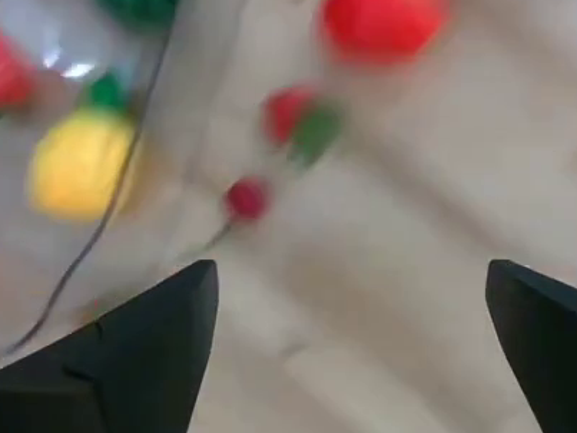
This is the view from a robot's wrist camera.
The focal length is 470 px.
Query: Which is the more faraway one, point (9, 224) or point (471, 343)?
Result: point (9, 224)
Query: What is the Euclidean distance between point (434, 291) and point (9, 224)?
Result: 250 millimetres
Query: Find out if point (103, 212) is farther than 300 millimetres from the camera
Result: no
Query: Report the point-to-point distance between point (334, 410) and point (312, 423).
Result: 14 millimetres
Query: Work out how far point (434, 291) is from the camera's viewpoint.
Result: 245 millimetres
